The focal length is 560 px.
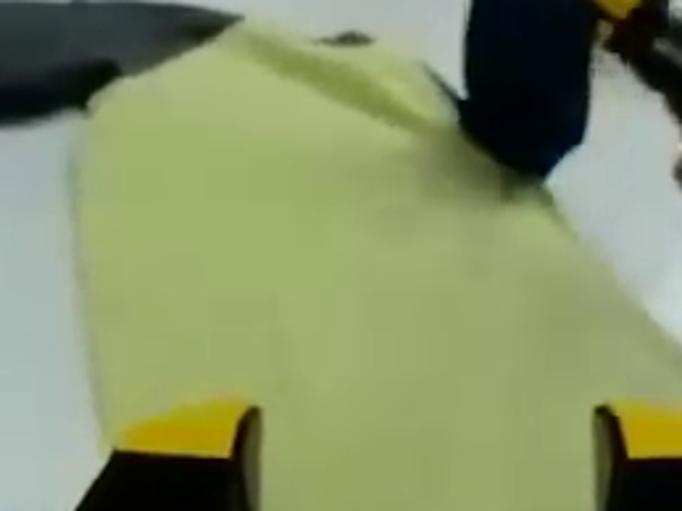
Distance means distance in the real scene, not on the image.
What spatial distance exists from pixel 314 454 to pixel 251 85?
25.1 cm

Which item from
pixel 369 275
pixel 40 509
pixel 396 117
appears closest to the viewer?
pixel 40 509

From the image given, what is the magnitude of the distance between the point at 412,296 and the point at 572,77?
20.9 centimetres

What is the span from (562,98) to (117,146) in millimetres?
304

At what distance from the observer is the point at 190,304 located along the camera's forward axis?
208mm

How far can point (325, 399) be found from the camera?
0.205m

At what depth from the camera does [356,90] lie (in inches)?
15.55

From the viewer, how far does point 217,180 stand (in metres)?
0.268

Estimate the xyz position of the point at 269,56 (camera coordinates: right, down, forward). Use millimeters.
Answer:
(-53, -137, 375)

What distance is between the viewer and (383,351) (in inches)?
9.39

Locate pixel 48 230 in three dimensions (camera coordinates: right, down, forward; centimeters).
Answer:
(-11.7, -0.6, 20.1)

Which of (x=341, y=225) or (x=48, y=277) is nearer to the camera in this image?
(x=48, y=277)

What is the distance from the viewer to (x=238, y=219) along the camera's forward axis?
256mm

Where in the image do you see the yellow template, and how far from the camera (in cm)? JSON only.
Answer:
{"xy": [338, 325], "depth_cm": 23.7}

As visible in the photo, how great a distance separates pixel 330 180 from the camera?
12.59 inches

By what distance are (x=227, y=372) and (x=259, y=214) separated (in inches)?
3.75

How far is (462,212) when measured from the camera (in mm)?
366

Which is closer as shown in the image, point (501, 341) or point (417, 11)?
point (501, 341)
